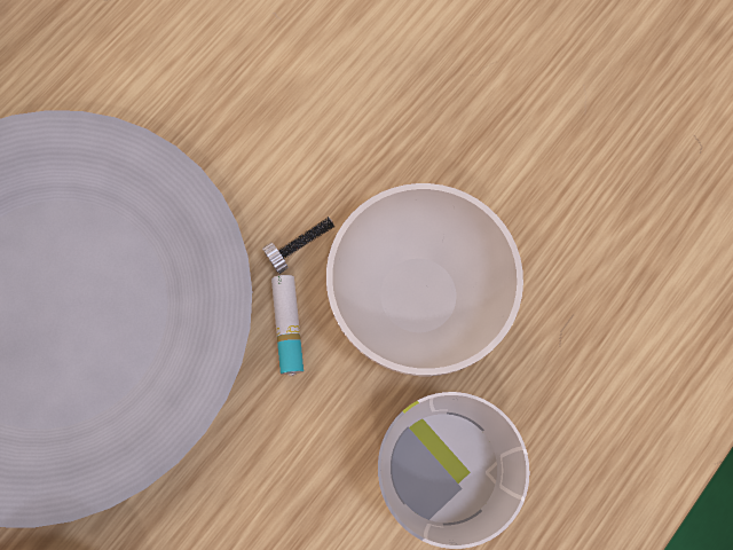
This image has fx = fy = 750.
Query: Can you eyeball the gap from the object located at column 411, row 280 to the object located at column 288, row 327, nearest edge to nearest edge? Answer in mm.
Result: about 23 millimeters
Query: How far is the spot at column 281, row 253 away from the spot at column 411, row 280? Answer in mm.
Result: about 61 millimeters
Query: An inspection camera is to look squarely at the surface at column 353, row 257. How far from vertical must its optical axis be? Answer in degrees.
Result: about 59 deg
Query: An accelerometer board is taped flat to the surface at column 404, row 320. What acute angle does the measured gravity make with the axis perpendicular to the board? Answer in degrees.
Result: about 0 deg
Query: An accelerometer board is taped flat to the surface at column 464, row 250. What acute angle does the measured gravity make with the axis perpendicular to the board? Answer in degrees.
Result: about 45 deg
